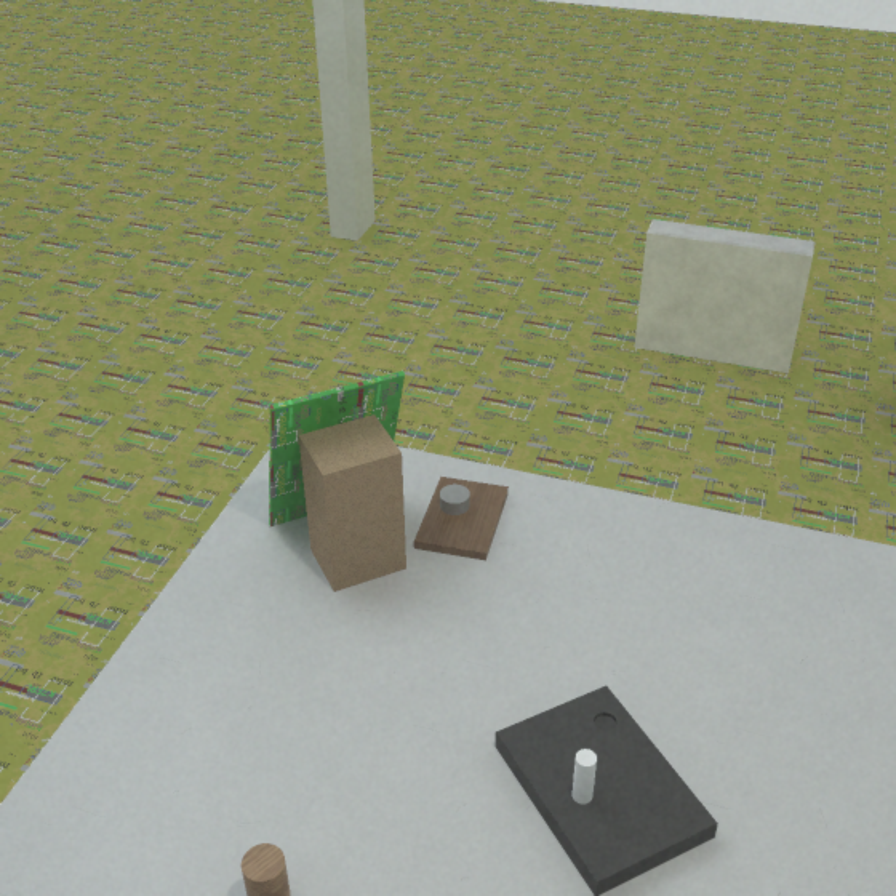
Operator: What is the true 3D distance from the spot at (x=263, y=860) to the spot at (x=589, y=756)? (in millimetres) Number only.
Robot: 211
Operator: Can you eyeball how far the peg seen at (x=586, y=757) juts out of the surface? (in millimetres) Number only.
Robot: 39
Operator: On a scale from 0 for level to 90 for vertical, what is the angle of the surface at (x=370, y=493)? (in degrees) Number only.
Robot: 90
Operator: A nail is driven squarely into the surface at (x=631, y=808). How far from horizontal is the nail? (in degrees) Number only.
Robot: 90
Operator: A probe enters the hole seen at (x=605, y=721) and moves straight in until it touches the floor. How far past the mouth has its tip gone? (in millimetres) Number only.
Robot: 4
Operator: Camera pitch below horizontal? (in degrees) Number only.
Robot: 37
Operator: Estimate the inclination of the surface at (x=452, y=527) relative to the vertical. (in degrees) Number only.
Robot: 90
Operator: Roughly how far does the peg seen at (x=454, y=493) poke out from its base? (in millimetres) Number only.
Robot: 13
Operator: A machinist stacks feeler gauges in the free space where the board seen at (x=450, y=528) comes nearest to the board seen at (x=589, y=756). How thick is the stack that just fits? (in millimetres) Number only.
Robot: 169
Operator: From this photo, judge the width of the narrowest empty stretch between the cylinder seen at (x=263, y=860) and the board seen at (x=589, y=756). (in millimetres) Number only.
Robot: 167
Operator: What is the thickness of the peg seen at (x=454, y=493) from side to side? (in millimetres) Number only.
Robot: 26
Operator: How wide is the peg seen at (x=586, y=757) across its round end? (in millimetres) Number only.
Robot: 13
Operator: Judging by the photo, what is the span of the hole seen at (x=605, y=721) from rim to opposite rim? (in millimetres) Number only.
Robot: 16
